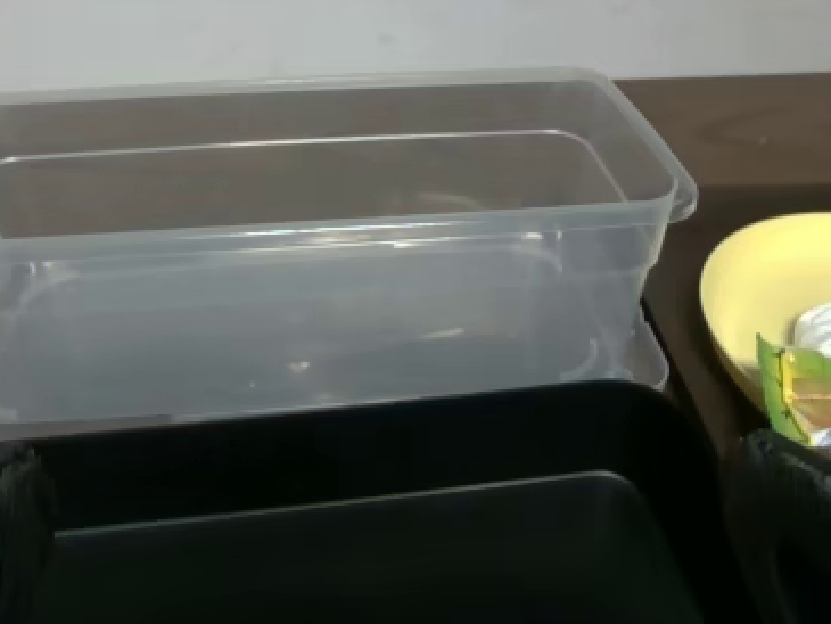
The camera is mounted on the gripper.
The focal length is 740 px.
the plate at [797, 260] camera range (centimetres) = 38.3
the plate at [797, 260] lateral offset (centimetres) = right by 21.7
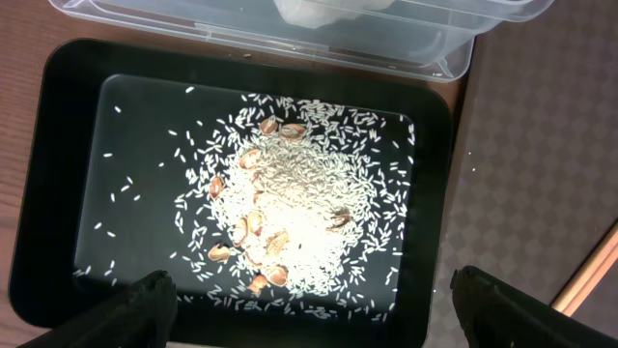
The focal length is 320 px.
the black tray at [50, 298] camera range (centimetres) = 21.5
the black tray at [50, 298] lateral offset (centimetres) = left by 18.0
